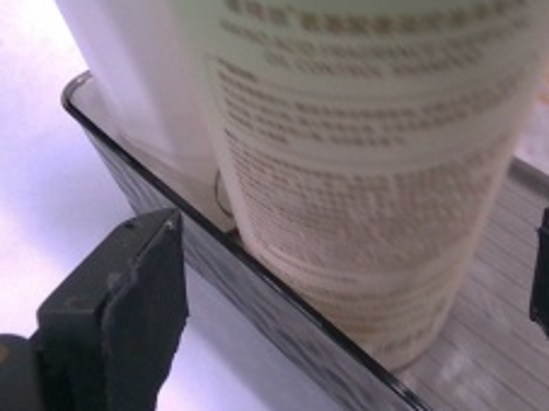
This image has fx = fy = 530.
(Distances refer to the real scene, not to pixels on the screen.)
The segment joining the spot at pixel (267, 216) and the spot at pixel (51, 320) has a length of 6.3cm.
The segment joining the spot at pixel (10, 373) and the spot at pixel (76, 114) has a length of 15.0cm.
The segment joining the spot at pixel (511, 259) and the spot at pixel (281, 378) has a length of 11.1cm.
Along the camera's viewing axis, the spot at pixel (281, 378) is 20.9cm out.
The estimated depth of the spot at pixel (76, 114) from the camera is 19.7cm.
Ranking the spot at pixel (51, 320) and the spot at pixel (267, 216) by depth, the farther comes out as the spot at pixel (267, 216).
